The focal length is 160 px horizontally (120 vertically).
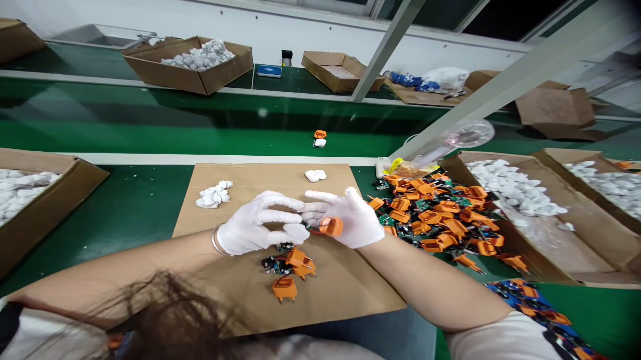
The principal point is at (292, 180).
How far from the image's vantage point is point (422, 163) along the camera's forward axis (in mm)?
353

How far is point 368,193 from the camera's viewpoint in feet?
1.265

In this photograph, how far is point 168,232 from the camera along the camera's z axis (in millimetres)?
283

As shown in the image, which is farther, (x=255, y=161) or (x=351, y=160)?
(x=351, y=160)

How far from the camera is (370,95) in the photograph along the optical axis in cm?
73.0

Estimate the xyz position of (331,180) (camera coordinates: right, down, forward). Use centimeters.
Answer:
(9.5, -0.1, 39.2)

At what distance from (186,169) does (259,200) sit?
256 millimetres

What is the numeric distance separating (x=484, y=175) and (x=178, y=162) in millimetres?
807

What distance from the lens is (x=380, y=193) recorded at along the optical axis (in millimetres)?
395

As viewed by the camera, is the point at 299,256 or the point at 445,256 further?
the point at 445,256

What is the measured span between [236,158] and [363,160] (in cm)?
34.7

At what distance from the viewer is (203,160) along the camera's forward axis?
1.247 feet

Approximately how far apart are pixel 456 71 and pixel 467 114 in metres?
0.923

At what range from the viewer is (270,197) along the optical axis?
227mm

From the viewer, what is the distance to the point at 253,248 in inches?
8.54

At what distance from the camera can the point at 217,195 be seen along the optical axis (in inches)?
12.48

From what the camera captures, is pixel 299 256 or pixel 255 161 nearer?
pixel 299 256

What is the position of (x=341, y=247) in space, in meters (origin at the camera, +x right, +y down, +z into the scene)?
(0.092, 0.168, 0.302)

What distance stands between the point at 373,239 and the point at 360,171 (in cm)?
25.3

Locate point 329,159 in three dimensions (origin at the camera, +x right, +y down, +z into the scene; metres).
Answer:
(0.101, -0.076, 0.431)

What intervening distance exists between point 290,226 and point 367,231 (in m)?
0.116
